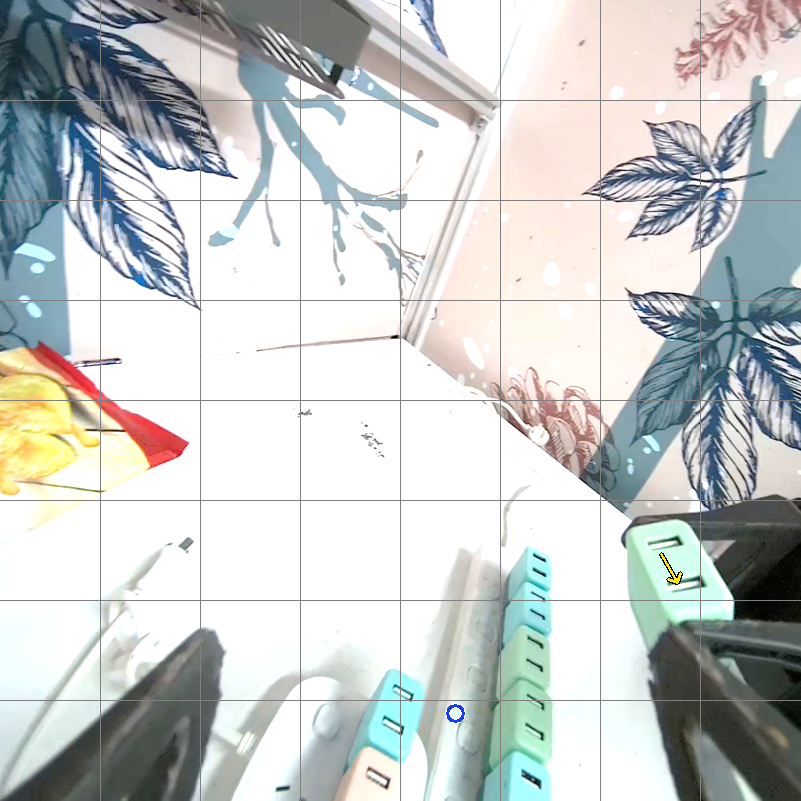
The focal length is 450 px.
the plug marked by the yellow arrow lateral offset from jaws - Right: 9.0 centimetres
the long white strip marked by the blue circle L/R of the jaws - Right
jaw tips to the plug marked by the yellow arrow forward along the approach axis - 5.5 centimetres
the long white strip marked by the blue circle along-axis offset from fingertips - 12.2 centimetres
